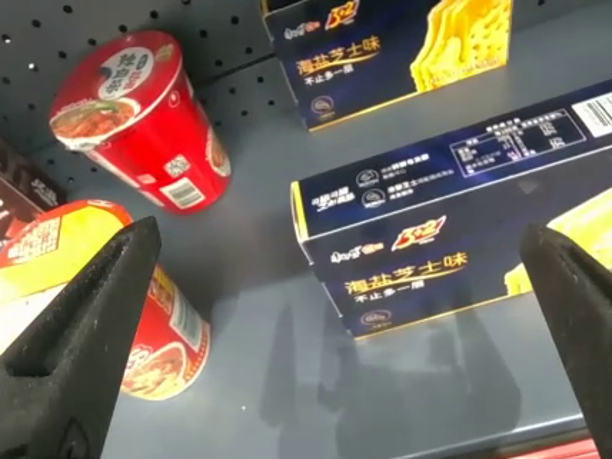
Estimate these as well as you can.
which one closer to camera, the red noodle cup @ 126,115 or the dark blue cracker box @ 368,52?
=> red noodle cup
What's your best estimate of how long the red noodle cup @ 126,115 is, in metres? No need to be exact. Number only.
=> 0.12
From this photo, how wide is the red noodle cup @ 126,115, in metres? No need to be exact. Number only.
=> 0.08
